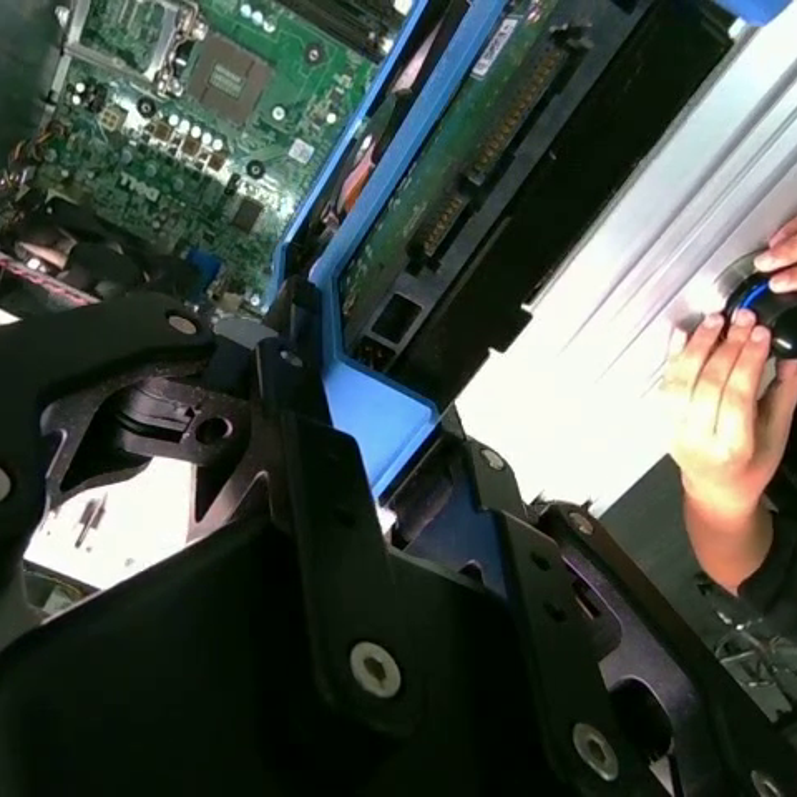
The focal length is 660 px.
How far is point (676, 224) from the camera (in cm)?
43.9
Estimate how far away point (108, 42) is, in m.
0.38
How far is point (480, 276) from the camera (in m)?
0.13
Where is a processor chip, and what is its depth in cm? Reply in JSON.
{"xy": [228, 82], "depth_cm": 38.5}
